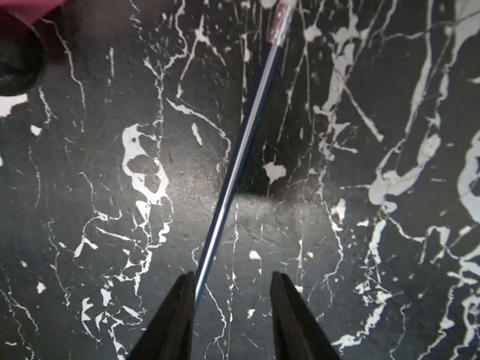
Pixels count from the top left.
Operator: Would the tool's pointing direction hit within 20 mm of the dark blue pencil located at (244,141)? (yes/no)
Robot: No.
